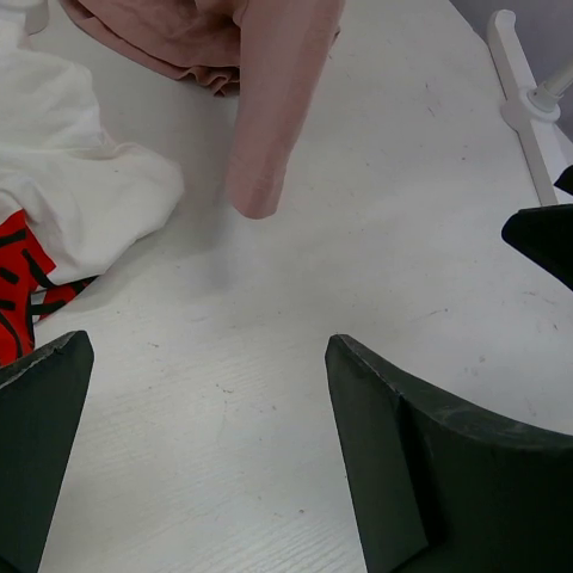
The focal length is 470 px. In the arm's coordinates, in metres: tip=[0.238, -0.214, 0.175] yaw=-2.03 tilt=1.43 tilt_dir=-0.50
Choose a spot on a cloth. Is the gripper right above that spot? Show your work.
Cloth: at (265, 44)
Spot straight below the gripper: (138, 449)
Error right in the image ~ 0.038 m
Error up in the image ~ 0.216 m
Image right, in the arm's axes = (cos(yaw), sin(yaw)) = (cos(-2.03), sin(-2.03)) = (-0.443, -0.896)
Image up, in the arm's axes = (-sin(yaw), cos(yaw)) = (0.896, -0.443)
Move = error right * image right + error up * image up = 0.038 * (-0.443, -0.896) + 0.216 * (0.896, -0.443) = (0.177, -0.130) m
Goal = tip + move = (0.238, -0.214) + (0.177, -0.130) = (0.415, -0.344) m
Length of the move = sqrt(0.177**2 + (-0.130)**2) = 0.220 m
Lined up (within 0.02 m)? 0.220 >= 0.02, so no
